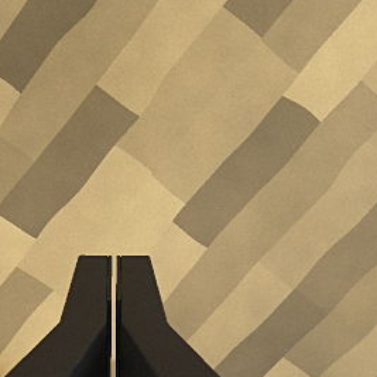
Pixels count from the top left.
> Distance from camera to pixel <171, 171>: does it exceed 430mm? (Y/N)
N
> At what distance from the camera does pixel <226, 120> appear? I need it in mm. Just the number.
230
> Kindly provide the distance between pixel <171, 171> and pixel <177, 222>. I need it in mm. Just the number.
20
